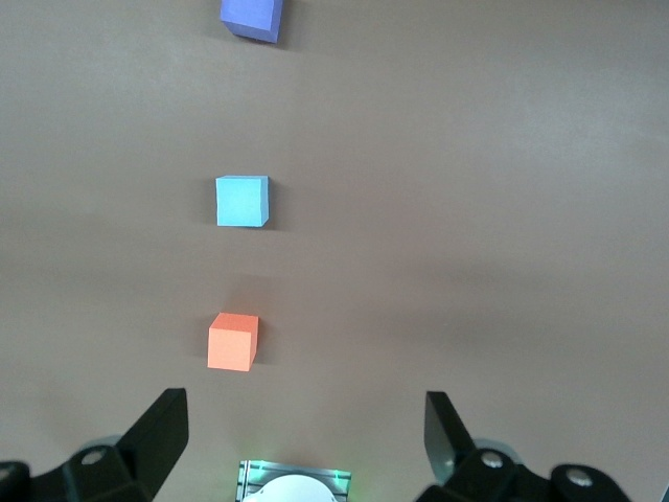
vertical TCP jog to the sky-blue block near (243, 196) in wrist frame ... Up 90mm
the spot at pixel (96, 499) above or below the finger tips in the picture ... Below
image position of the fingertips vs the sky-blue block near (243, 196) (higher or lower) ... Lower
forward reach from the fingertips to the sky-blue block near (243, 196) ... 374mm
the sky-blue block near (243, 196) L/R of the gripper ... Left
